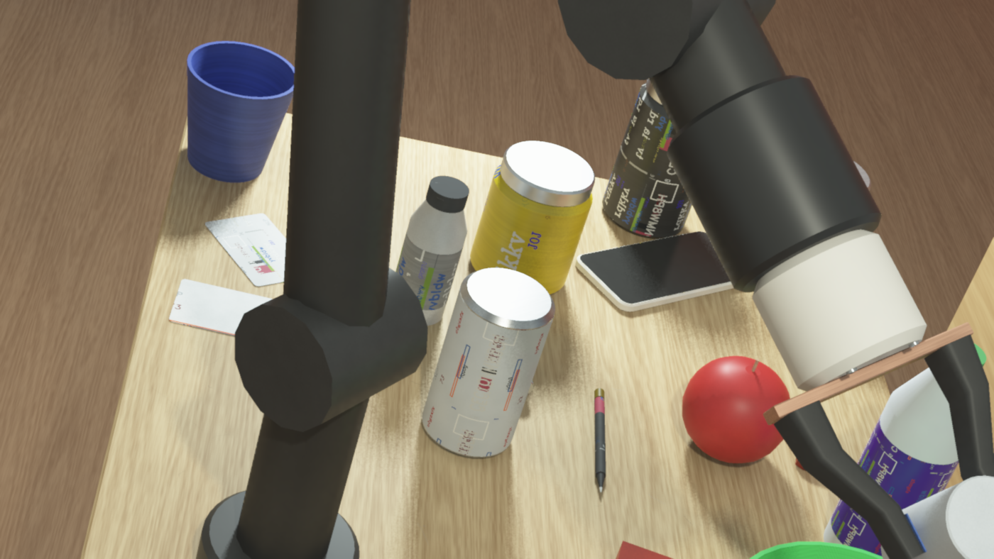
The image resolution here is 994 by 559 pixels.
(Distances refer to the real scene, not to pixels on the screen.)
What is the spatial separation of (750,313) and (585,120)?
1.627 metres

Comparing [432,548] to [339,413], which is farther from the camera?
[432,548]

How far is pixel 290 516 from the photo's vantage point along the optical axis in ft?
3.298

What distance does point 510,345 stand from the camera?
1.153 m

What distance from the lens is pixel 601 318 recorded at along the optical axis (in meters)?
1.395

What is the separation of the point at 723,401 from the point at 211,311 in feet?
1.233

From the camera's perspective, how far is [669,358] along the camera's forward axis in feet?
4.505

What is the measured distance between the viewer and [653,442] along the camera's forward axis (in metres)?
1.280

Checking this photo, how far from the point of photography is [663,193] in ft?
4.856

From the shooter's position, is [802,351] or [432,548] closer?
[802,351]

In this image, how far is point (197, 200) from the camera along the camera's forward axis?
4.547ft

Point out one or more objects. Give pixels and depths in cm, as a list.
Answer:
- pen (600, 437): 125.7 cm
- cup (231, 120): 137.3 cm

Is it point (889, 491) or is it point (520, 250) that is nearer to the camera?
point (889, 491)

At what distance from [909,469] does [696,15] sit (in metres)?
0.493

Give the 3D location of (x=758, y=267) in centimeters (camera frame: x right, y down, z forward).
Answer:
(11.5, -0.5, 76.8)

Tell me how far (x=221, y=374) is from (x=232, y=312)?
0.237 feet

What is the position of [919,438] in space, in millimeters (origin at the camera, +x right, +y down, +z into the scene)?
(278, 105, 1150)

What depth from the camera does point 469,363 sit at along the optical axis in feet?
3.828
